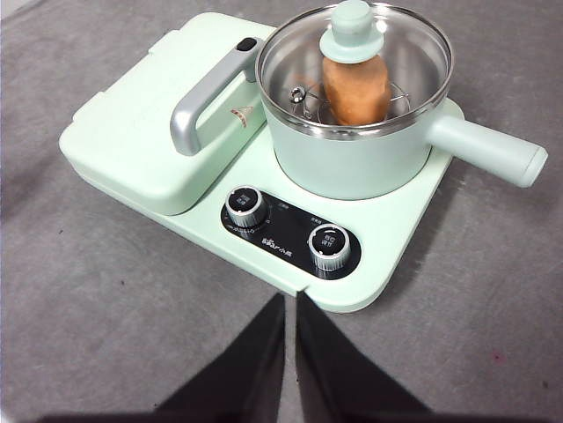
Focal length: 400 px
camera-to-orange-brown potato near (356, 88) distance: 31.9cm
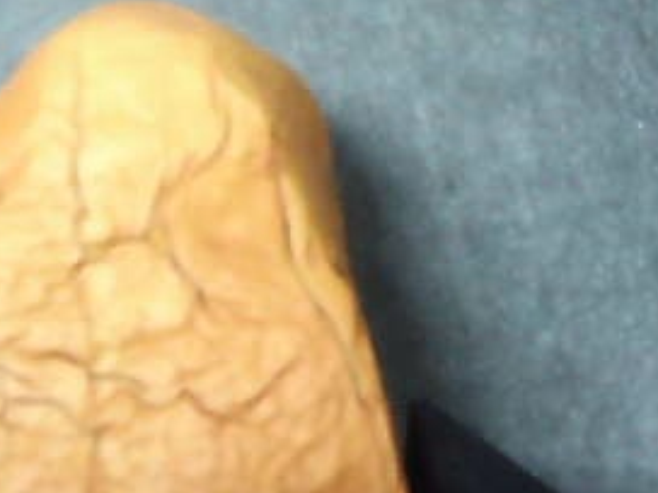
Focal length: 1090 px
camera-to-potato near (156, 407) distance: 9.9cm
